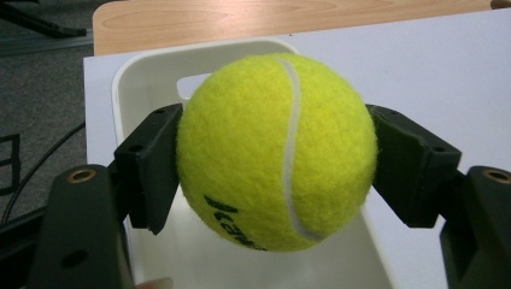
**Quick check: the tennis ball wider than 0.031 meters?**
yes

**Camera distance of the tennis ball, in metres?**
About 0.058 meters from the camera.

